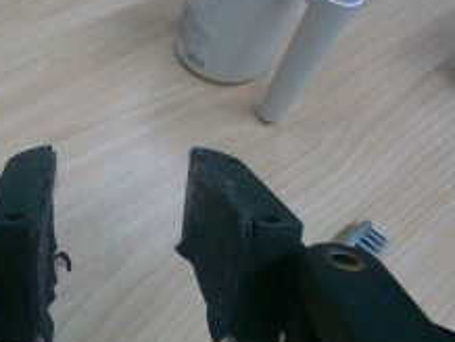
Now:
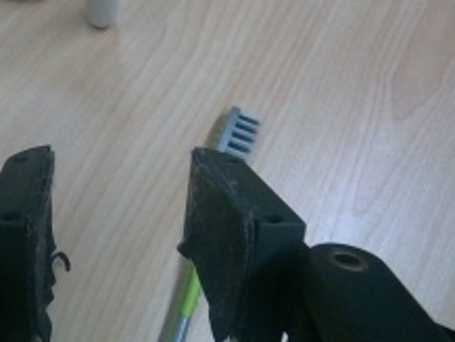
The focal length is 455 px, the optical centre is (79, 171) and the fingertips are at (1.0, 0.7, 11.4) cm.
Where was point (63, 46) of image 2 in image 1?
[231, 124]
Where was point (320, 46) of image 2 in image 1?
out of view
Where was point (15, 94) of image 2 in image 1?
[181, 144]
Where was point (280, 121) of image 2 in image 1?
[404, 250]
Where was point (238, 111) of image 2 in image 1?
[370, 224]
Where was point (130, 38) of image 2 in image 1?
[288, 138]
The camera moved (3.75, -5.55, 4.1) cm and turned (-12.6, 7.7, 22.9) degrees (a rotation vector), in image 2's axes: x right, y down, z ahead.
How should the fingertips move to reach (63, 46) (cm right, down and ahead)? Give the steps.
Match in image 1: (231, 124)
Lens distortion: small
Corrected for the turn = (231, 124) rotated by (12.6, -7.7, -22.9) degrees = (123, -22)
Parallax in y = -22 - 46 = -68 px
Pixels from centre = -22 - 171 = -193 px
Depth = (focal length * move down - pixels from centre * move ahead) / parallax = (455 * (-5.55) - (-193) * 4.1) / (-68) = (-2525.25 - (-791.3)) / (-68) = -1733.95 / (-68) = 25.5 cm
Right of the camera = (x - centre x) * depth / focal length = (63 - 79) * 25.5 / 455 = -0.9 cm
Down from the camera = (y - centre y) * depth / focal length = (46 - 171) * 25.5 / 455 = -7.0 cm
From the fingertips = (right, down, depth) - fingertips = (-0.9, -7.0, 25.5) - (1.0, 0.7, 11.4) = (-1.9, -7.7, 14.1) cm
Between the fingers? no
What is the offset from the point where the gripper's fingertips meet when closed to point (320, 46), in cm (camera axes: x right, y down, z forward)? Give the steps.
Match in image 1: out of view, so can't triangulate
Depth by eye: about 24.8 cm
Right of the camera: about 13.3 cm
Down from the camera: about -6.9 cm
From the fingertips = (right, down, depth) - fingertips = (13.3, -6.9, 24.8) - (1.0, 0.7, 11.4) = (12.3, -7.6, 13.4) cm
Between the fingers? no
